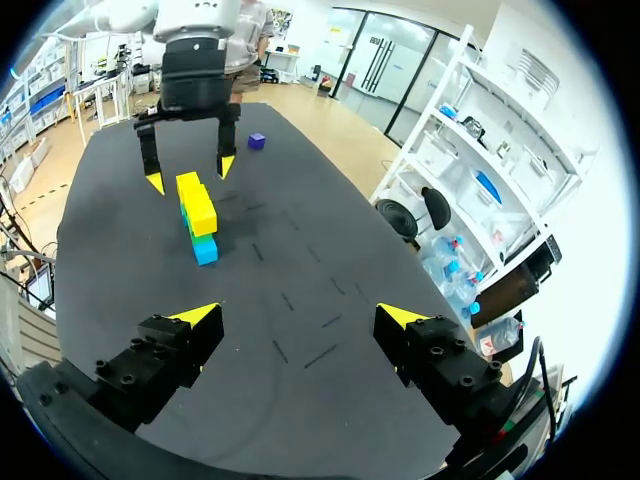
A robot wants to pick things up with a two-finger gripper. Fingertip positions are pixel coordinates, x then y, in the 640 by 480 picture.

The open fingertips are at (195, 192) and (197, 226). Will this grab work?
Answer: No

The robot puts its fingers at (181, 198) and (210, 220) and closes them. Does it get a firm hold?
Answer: No

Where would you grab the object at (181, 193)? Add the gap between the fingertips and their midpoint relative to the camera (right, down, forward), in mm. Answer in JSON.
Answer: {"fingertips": [[179, 217], [215, 205]], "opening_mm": 54, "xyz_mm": [-149, -30, 260]}

